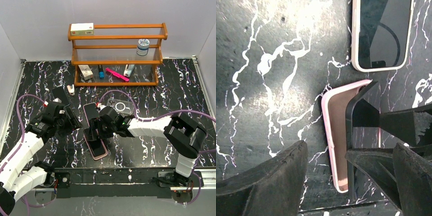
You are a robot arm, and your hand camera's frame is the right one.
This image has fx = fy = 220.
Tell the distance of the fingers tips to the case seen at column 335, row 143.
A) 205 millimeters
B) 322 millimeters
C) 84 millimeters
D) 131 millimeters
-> D) 131 millimeters
